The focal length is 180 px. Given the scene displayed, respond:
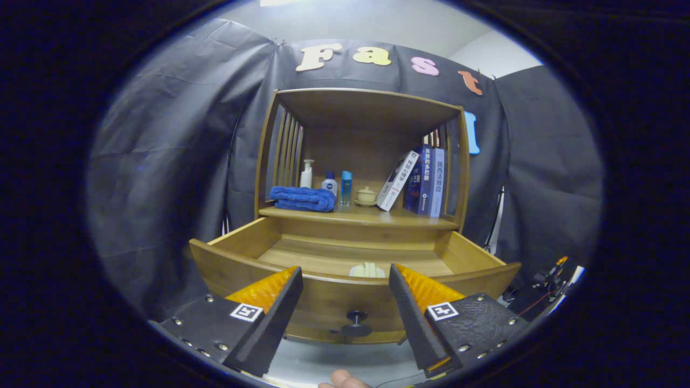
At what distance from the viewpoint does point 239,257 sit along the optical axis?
0.194 m

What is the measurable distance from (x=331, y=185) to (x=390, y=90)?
0.666 metres

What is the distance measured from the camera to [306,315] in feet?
0.635

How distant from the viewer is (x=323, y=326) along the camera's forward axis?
19.6cm

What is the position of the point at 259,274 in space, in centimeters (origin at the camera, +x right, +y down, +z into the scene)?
(-11.5, 10.8, 18.7)

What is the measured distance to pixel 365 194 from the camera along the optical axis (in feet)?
2.111

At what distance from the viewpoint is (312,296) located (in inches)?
7.35

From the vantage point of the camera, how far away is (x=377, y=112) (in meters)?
0.512

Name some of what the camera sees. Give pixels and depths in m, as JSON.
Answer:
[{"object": "drawer", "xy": [323, 254], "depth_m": 0.460}]

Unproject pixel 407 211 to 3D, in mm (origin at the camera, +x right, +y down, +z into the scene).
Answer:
(210, 43, 613)

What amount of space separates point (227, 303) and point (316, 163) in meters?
0.733

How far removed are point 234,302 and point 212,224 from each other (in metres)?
0.816

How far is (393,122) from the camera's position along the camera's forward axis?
1.932 ft

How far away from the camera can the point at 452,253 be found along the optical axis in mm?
387

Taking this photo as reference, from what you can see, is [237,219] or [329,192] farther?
[237,219]

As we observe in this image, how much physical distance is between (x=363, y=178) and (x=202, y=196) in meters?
0.752

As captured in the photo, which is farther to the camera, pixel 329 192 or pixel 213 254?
pixel 329 192
